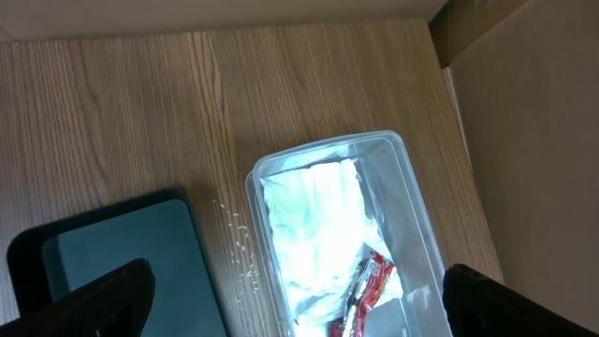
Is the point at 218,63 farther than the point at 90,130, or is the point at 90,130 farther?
the point at 218,63

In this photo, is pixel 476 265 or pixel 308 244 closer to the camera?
pixel 308 244

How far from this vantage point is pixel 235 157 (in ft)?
1.376

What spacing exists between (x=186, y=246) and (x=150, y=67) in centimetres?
24.7

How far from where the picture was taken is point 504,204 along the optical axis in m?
0.483

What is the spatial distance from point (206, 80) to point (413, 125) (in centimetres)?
32.9

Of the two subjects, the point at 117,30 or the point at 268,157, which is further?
the point at 117,30

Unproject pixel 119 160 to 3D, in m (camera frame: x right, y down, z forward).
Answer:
(-0.231, -0.012, 0.384)

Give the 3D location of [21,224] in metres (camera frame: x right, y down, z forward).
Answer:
(-0.322, 0.063, 0.347)

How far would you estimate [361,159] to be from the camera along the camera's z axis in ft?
1.444

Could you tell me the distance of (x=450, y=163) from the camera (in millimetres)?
500

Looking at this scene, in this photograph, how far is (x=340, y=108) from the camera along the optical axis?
1.545 feet

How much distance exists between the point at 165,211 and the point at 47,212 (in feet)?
0.431

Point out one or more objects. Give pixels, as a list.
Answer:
- clear rectangular plastic tub [412, 201]

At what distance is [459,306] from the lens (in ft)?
0.287

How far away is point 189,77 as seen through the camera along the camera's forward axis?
16.73 inches

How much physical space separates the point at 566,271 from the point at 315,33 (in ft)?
1.610

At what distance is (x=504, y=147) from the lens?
0.472 metres
